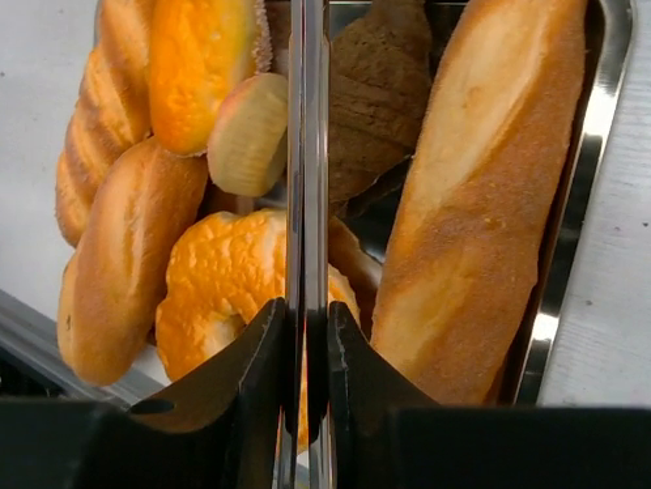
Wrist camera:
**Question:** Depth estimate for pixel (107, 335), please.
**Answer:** 337 millimeters

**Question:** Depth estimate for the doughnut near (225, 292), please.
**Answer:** 286 millimeters

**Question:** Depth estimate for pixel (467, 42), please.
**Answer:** 197 millimeters

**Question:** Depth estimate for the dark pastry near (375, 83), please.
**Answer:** 225 millimeters

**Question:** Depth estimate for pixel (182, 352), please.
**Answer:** 302 millimeters

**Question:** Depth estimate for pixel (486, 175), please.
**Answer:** 197 millimeters

